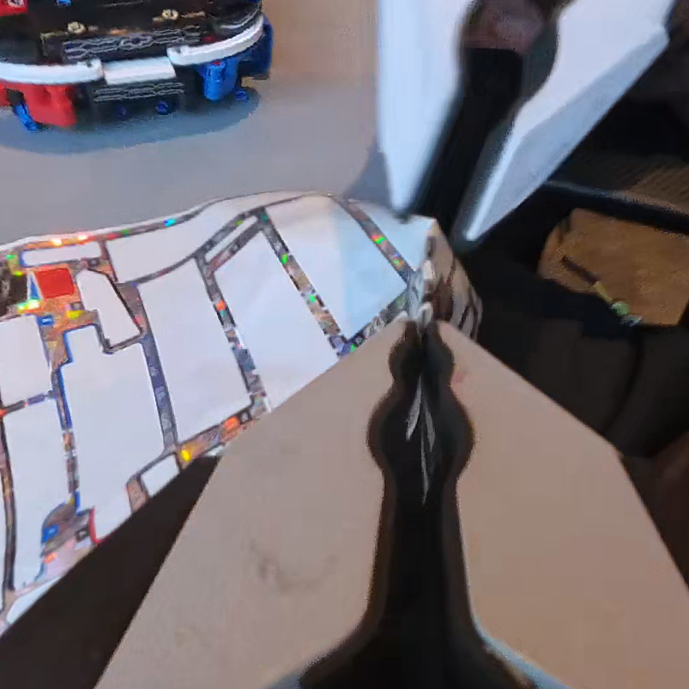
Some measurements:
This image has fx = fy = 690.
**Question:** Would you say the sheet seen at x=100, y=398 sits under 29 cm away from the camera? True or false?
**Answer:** True

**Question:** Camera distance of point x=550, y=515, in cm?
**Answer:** Looking through the camera, point x=550, y=515 is about 8.2 cm away.

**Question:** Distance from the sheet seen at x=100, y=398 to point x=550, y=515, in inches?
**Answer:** The segment joining point x=550, y=515 and the sheet seen at x=100, y=398 has a length of 6.9 in.

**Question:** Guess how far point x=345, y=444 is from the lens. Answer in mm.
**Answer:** From the viewpoint of this photo, point x=345, y=444 is 97 mm away.

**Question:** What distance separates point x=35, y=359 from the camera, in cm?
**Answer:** The camera sees point x=35, y=359 at a depth of 23.2 cm.

